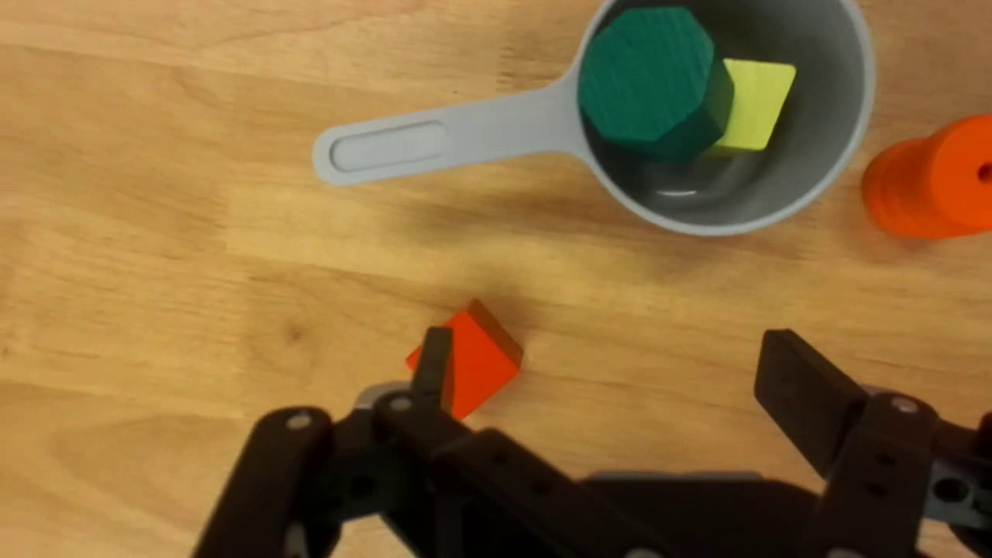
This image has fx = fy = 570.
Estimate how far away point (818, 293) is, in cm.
22.9
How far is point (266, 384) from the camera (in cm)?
25.7
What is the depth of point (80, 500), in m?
0.28
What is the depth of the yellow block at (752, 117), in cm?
17.5
